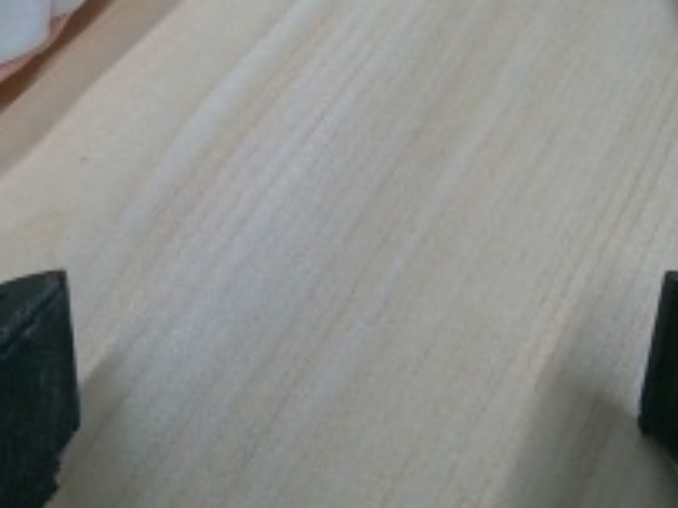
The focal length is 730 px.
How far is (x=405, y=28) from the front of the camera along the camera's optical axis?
14.1cm

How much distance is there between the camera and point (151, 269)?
0.113 meters

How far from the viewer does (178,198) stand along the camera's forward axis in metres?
0.119

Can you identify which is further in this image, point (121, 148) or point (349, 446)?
point (121, 148)

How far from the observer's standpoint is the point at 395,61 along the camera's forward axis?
0.449 ft

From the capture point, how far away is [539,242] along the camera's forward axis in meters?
0.119

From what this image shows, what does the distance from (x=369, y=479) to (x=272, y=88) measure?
0.233ft

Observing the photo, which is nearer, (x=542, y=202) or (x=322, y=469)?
(x=322, y=469)

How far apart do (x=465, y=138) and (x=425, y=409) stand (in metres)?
0.050

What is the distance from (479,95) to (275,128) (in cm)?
3.8

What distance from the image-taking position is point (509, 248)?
11.8 cm

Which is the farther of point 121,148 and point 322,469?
point 121,148

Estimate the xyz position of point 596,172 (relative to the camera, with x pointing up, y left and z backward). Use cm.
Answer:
(1.4, -4.4, -12.7)

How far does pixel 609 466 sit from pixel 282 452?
1.79 inches

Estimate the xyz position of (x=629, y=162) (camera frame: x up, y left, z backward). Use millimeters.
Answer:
(16, -50, -128)

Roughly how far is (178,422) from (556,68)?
0.093 meters

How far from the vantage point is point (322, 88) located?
0.133 meters

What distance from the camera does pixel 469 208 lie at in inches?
4.79

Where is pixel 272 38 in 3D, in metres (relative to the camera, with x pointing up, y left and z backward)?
(0.041, 0.013, -0.138)

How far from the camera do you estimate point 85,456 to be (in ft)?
0.321

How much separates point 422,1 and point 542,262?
60 millimetres
